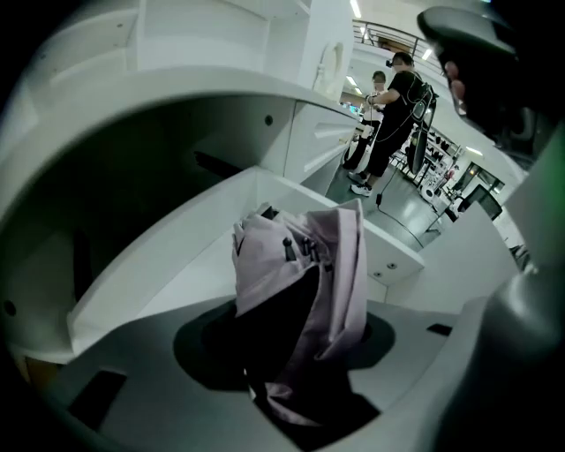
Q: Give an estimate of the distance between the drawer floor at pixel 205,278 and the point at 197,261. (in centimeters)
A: Around 3.0 cm.
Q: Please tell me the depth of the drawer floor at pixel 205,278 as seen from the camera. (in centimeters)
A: It's 16.7 cm away.
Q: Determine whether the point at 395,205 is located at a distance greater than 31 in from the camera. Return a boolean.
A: True
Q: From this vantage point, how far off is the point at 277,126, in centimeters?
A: I'd say 16.8 cm.
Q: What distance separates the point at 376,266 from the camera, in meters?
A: It's about 0.186 m away.
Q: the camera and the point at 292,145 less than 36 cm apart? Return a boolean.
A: True
